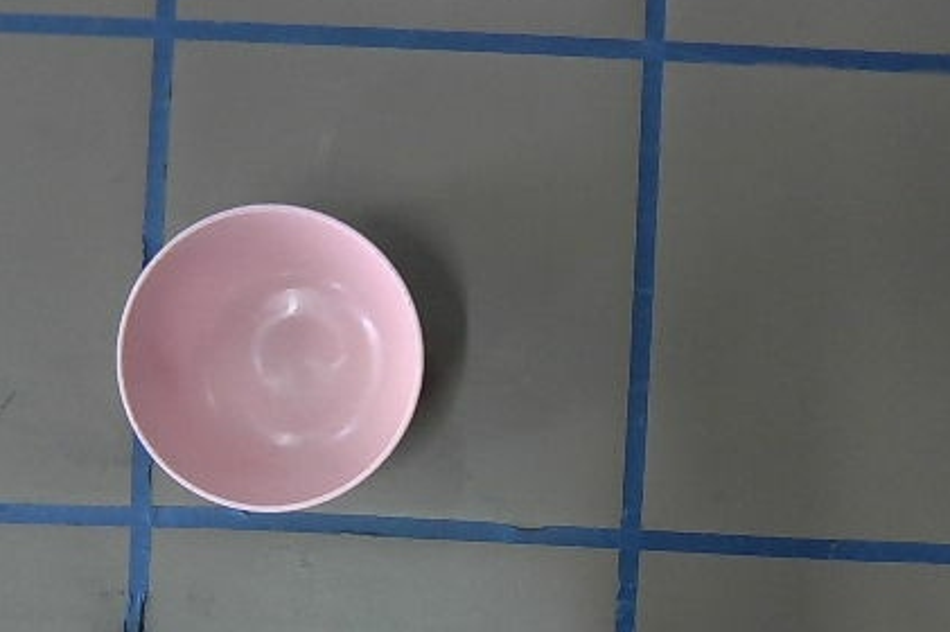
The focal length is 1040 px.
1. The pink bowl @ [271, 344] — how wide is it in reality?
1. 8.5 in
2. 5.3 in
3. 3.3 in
2
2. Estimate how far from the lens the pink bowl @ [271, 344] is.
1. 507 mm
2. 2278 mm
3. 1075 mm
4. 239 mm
1
